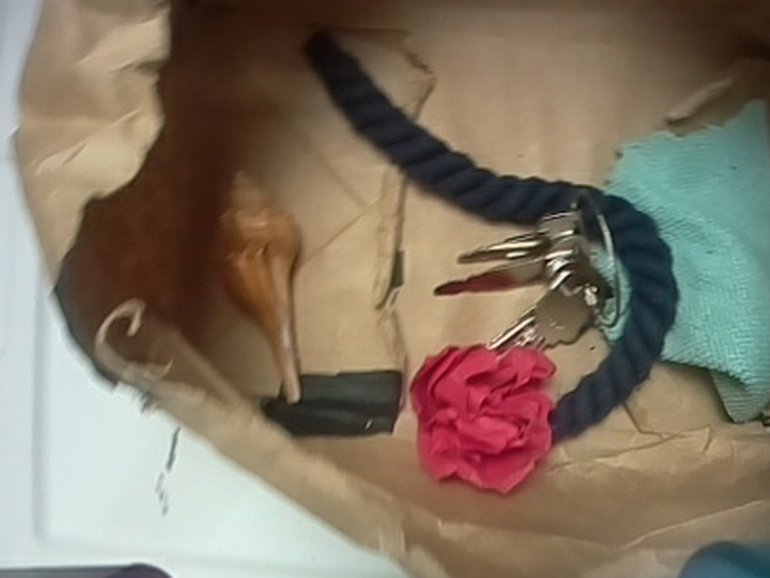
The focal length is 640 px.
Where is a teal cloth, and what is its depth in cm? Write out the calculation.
Position in the image: (755, 306)
Edges: (682, 137), (769, 402)
Size in the image = √((769 − 682)² + (402 − 137)²) = 279 px
True size ≈ 10.5 cm
Depth = focal length × true size / size in the image = 640 × 10.5 / 279 = 24.1 cm
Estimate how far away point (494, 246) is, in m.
0.247
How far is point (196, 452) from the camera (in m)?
0.259
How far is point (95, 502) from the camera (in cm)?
26.1
